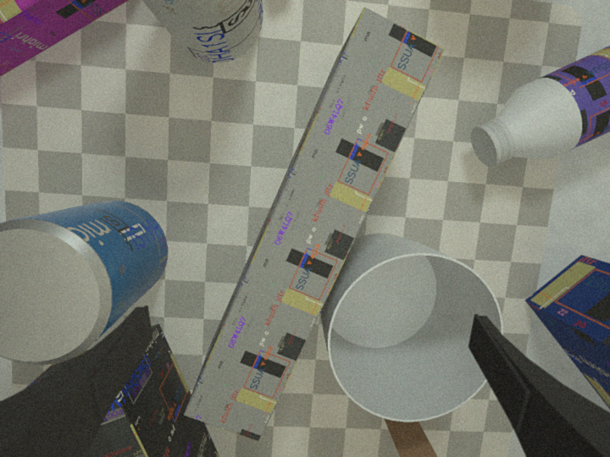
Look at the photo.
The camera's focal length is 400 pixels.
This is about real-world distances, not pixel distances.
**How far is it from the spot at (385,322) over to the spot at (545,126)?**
0.178 m

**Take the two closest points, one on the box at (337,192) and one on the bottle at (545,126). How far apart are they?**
0.060 m

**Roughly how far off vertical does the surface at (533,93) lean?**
29°

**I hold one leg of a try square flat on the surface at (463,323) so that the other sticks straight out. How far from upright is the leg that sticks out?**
87°

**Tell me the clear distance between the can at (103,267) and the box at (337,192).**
0.054 m

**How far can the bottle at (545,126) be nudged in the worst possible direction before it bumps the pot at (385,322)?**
0.071 m

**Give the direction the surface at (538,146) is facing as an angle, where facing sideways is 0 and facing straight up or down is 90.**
42°

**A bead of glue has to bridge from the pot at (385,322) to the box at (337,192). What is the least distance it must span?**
0.007 m

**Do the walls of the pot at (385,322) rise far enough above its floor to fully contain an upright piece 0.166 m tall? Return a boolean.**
False

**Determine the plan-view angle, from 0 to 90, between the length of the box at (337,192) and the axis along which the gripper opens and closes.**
67°

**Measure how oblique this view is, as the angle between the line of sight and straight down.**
10°

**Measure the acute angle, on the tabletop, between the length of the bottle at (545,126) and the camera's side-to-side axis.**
25°

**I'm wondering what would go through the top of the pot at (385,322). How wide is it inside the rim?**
0.100 m

